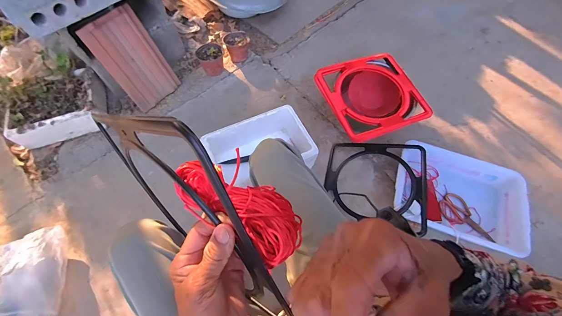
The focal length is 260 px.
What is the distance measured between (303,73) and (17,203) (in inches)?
46.81

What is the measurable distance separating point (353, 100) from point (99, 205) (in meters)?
1.076

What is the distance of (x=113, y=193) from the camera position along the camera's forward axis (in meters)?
0.942

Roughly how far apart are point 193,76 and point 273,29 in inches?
19.44

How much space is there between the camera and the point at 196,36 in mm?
1348

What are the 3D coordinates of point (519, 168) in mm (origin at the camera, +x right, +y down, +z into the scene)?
(938, 42, 1039)

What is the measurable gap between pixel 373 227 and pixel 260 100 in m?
1.033

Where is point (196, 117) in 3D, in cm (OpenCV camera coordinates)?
(-34.6, -16.5, 108.4)

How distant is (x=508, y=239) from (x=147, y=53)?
1.458 metres

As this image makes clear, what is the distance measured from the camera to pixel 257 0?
1.297 meters

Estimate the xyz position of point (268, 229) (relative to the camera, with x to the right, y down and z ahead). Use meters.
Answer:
(-0.012, 0.067, 0.247)

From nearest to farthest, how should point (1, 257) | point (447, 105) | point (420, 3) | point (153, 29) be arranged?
point (1, 257) → point (153, 29) → point (447, 105) → point (420, 3)

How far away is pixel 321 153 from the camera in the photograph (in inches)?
41.32

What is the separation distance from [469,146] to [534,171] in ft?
0.808

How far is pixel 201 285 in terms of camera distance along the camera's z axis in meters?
0.227

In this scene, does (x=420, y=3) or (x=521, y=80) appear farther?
(x=420, y=3)

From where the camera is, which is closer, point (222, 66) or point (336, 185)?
point (336, 185)

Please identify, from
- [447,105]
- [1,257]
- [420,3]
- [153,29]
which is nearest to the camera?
[1,257]

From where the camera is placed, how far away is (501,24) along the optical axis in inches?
53.96

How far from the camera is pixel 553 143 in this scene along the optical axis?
41.66 inches

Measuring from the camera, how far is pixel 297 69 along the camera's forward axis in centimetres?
122.2

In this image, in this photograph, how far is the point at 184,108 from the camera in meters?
1.102

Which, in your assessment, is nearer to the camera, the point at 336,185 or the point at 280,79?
the point at 336,185
